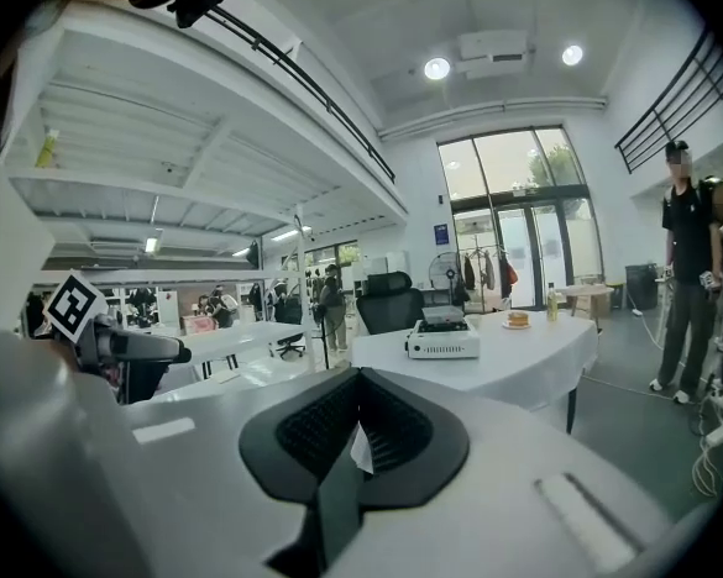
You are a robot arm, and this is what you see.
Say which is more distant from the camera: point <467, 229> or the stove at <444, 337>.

Point <467, 229>

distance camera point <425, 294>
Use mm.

3997 millimeters

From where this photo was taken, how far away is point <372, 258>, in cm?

421.6 centimeters

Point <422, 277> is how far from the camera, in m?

4.024 meters

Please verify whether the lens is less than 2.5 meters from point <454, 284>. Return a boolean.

False

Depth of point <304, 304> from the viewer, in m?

1.418 meters

